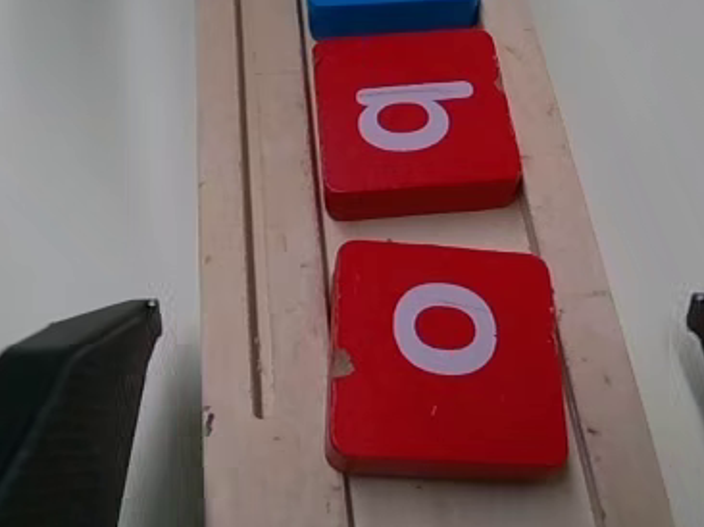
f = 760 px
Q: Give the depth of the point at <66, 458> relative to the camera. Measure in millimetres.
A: 70 millimetres.
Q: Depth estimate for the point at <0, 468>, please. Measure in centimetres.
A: 6.1 centimetres.
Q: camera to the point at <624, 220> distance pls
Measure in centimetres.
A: 12.2 centimetres.
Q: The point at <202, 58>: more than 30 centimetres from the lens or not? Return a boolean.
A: False
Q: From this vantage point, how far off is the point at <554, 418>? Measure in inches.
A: 3.5 inches.
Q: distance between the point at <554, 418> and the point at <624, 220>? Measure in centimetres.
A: 4.5 centimetres.
